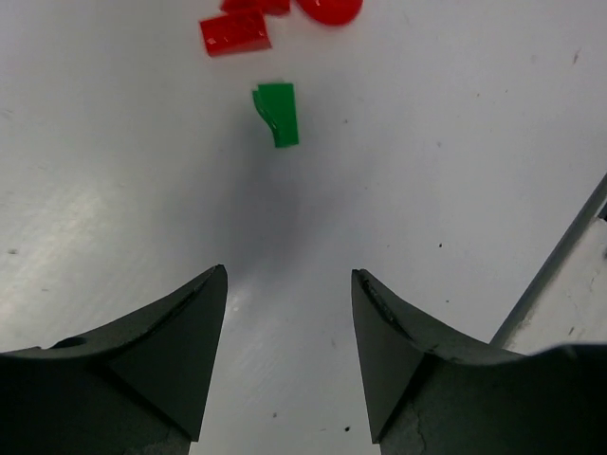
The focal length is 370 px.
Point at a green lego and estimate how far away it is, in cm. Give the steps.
Pixel: (272, 99)
Edges: (272, 84), (278, 147)
Size in the image = sqrt((278 - 272)^2 + (147 - 84)^2) = 63 px
True size ≈ 3.2 cm
Distance from the camera = focal length * true size / size in the image = 370 * 3.2 / 63 = 18.8 cm
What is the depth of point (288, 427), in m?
0.232
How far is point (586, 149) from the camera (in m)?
0.284
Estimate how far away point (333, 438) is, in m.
0.243
